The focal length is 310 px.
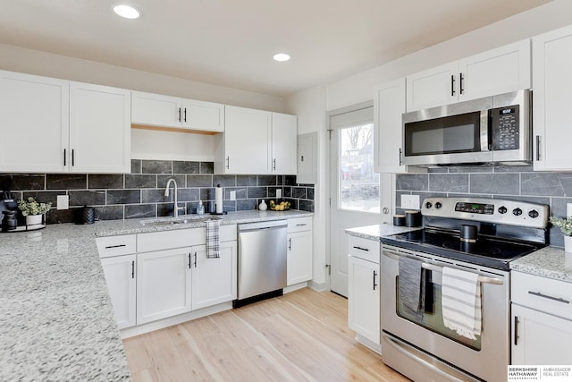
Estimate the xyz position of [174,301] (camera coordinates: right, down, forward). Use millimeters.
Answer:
(-993, 981, 2721)

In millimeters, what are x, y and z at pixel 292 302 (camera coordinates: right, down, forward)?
(71, 1191, 3252)

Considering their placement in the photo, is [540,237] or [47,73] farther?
[47,73]

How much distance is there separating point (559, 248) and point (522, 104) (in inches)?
35.0

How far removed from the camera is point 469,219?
2.20 m

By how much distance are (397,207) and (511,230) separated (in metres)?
0.92

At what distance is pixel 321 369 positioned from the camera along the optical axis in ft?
6.97

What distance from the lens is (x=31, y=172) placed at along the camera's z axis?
2.42m

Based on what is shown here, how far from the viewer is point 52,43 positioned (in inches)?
96.5

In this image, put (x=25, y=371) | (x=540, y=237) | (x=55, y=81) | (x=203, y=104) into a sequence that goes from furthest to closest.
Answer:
(x=203, y=104) > (x=55, y=81) > (x=540, y=237) > (x=25, y=371)

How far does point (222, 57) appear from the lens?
272cm

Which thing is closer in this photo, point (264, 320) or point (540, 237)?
point (540, 237)

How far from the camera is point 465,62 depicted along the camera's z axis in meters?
2.01

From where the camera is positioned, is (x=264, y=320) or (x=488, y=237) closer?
(x=488, y=237)

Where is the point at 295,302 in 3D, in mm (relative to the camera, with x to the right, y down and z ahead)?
(100, 1191, 3252)

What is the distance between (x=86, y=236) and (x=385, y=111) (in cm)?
245

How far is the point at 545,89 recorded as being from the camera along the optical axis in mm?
1685

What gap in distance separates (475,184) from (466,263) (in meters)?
0.81

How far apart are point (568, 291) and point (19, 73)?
367 centimetres

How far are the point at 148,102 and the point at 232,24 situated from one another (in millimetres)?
1193

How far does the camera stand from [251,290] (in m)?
3.14

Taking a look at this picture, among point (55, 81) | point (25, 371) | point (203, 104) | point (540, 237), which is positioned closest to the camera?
point (25, 371)

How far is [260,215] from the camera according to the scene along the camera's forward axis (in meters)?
3.42
